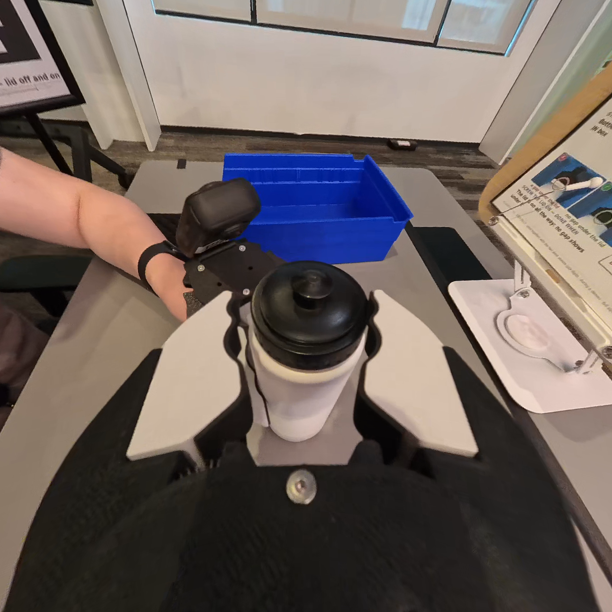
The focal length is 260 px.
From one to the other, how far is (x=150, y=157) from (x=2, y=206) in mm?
2273

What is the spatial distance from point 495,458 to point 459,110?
357.4cm

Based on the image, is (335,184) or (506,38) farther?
(506,38)

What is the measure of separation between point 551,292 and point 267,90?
2.809 metres

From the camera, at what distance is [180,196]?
0.551 meters

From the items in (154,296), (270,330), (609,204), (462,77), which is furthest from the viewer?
(462,77)

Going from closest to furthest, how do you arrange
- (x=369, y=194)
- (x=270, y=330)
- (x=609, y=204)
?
1. (x=270, y=330)
2. (x=609, y=204)
3. (x=369, y=194)

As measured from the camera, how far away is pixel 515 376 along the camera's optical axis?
1.166 ft

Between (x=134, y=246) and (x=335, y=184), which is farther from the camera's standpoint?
(x=335, y=184)

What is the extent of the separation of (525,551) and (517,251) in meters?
0.349

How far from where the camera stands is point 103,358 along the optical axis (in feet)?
1.056

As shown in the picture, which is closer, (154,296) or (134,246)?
(134,246)

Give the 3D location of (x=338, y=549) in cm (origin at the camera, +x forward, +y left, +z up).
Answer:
(4.2, -0.5, -4.0)

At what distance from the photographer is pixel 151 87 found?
2145 millimetres

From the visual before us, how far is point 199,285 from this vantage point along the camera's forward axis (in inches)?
8.33

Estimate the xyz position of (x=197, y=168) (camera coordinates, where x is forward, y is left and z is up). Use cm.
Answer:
(62.3, 26.2, 32.9)

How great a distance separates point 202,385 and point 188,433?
15 mm

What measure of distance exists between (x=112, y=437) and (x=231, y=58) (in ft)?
9.557

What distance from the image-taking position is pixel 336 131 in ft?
8.517

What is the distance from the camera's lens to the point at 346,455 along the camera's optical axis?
28.2 cm

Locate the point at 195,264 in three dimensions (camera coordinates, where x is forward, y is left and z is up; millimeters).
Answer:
(217, 93, 35)

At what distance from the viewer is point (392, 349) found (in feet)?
0.294

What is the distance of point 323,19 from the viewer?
204.1 centimetres
